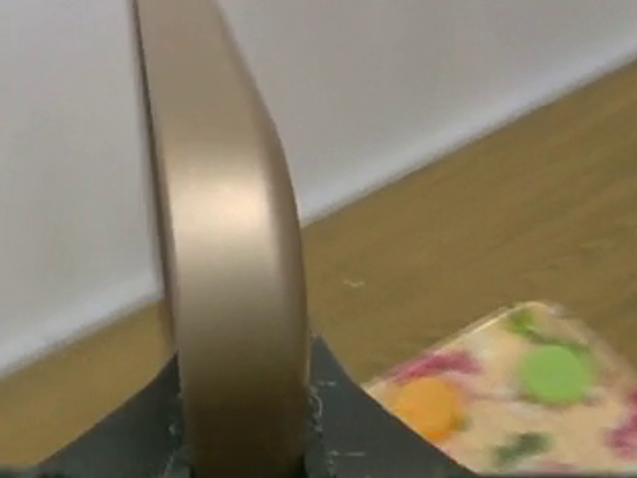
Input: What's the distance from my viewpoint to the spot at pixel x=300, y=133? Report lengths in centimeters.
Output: Maybe 69.6 cm.
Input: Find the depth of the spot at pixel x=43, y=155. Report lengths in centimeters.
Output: Close to 61.5 cm.
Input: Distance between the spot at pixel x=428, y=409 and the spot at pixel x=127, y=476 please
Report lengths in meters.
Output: About 0.455 m.
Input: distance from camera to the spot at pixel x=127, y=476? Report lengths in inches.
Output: Roughly 3.0 in.
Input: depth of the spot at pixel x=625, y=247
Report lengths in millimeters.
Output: Roughly 594 mm from the viewpoint.
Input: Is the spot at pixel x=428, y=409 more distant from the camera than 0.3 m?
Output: yes
